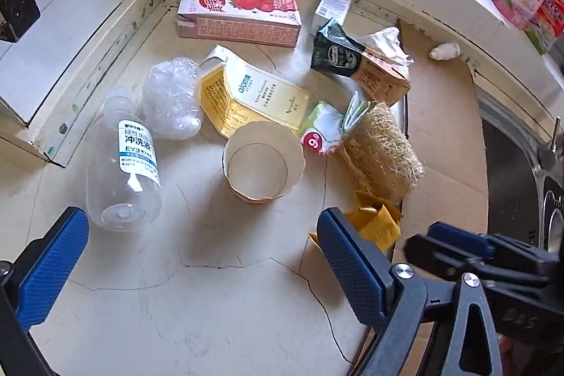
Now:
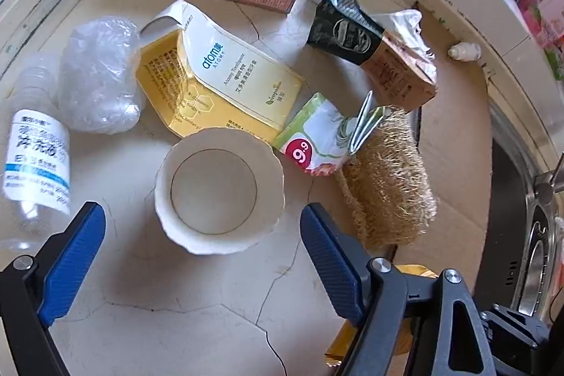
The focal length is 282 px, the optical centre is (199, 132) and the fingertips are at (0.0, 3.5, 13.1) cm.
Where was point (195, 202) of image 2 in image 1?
[245, 181]
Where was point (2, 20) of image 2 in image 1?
[84, 63]
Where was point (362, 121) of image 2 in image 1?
[351, 111]
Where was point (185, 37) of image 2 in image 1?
[227, 71]
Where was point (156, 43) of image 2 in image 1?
[210, 75]
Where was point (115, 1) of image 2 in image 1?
[166, 48]
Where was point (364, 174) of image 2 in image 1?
[363, 152]
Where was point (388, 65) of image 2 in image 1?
[372, 73]
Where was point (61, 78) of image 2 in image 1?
[142, 102]
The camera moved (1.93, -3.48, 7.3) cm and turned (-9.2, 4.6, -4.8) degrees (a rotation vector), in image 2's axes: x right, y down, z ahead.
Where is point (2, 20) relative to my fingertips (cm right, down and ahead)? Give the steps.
Same point in image 1: (84, 63)
Lens distortion: too large to triangulate
Estimated depth ≈ 15.4 cm
Right of the camera ≈ -14.2 cm
Down from the camera ≈ -8.0 cm
From the fingertips = (right, down, depth) - fingertips = (-14.2, -8.0, 15.4) - (0.0, 3.5, 13.1) = (-14.2, -11.5, 2.3) cm
If I closed now, would that point be between the fingertips? no
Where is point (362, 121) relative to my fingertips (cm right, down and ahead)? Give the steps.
Same point in image 1: (351, 111)
Lens distortion: large, but it mostly cancels out here
With the camera's turn undone = (351, 111) rotated by (9.2, -4.6, 4.8) degrees = (329, 78)
Shift in y = 78 - 121 = -43 px
Pixels from centre = 78 - 132 = -54 px
Depth = (focal length · move down - pixels from centre · move ahead) / shift = (282 · (-3.48) - (-54) · 7.3) / (-43) = (-981.36 - (-394.2)) / (-43) = -587.16 / (-43) = 13.7 cm
Right of the camera ≈ 9.0 cm
Down from the camera ≈ -0.6 cm
From the fingertips = (right, down, depth) - fingertips = (9.0, -0.6, 13.7) - (0.0, 3.5, 13.1) = (9.0, -4.1, 0.6) cm
If I closed now, would that point be between the fingertips? no
